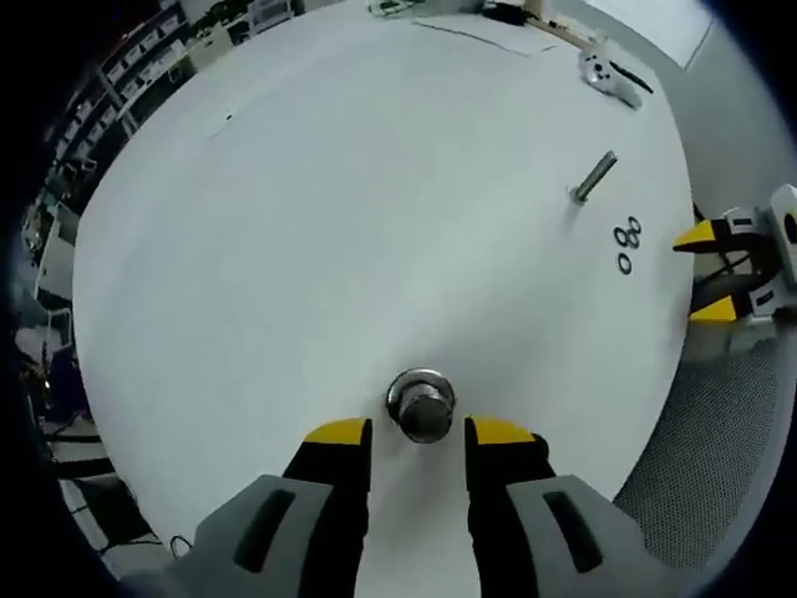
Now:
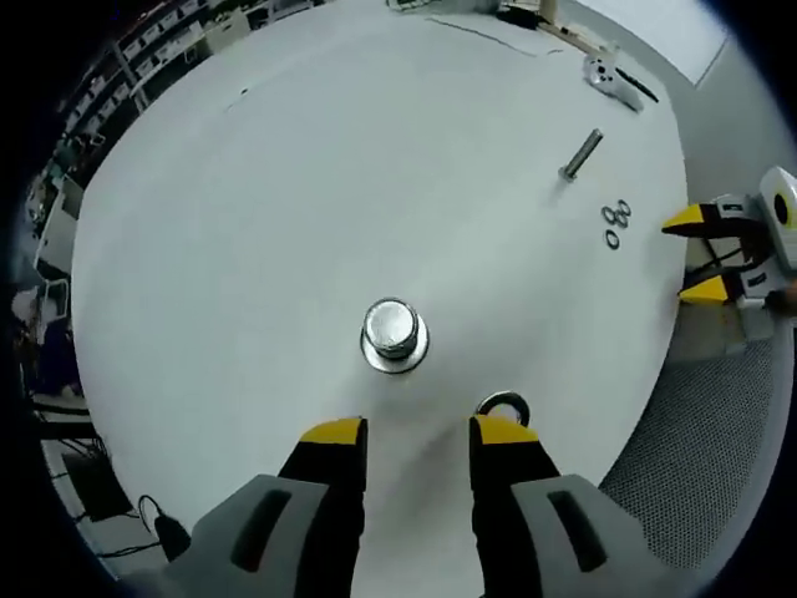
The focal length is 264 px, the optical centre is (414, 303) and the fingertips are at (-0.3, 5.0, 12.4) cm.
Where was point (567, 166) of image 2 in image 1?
[578, 188]
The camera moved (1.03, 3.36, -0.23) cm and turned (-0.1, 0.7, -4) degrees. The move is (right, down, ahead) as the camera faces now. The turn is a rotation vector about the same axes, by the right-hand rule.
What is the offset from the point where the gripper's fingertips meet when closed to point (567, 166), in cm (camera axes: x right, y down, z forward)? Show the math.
In image 1: (578, 188)
Lens distortion: too large to triangulate
Estimated depth: about 18.3 cm
Right of the camera: about 13.6 cm
Down from the camera: about -12.2 cm
Offset = (right, down, depth) - fingertips = (13.6, -12.2, 18.3) - (-0.3, 5.0, 12.4) = (13.9, -17.2, 5.9) cm
Between the fingers? no
